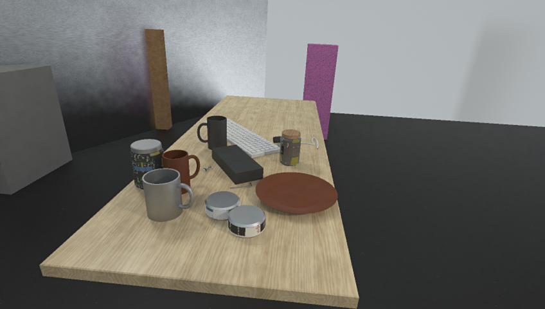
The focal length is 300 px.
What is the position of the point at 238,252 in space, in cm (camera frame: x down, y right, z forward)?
(19.8, -7.0, 60.6)

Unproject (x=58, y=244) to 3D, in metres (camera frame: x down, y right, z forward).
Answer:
(0.588, -1.406, 1.955)

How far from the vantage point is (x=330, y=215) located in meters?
0.740

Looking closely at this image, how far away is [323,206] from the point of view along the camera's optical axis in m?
0.748

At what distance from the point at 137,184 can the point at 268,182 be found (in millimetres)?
358

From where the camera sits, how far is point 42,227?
6.897 ft

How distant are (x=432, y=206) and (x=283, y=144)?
218.1 cm

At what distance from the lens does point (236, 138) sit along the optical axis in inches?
46.19

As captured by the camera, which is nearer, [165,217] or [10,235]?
[165,217]

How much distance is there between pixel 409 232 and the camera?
2.246 metres

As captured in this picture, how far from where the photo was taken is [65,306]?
5.046 feet

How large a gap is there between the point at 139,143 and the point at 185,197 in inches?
7.60

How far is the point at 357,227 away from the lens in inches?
89.57

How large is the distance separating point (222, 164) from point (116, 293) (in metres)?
1.212

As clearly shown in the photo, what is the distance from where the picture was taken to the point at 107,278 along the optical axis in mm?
550

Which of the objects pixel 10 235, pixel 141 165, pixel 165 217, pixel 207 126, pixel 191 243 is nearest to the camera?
pixel 191 243

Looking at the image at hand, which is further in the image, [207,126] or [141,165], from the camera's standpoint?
[207,126]

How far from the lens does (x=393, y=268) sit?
1.893 meters

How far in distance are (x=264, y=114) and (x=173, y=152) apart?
32.73 inches

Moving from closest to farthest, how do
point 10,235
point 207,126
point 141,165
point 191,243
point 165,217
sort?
point 191,243 → point 165,217 → point 141,165 → point 207,126 → point 10,235

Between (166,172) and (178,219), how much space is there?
119 mm

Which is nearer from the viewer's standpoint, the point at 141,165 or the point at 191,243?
the point at 191,243

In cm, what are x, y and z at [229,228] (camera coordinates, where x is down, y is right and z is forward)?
(16.4, -9.6, 66.0)
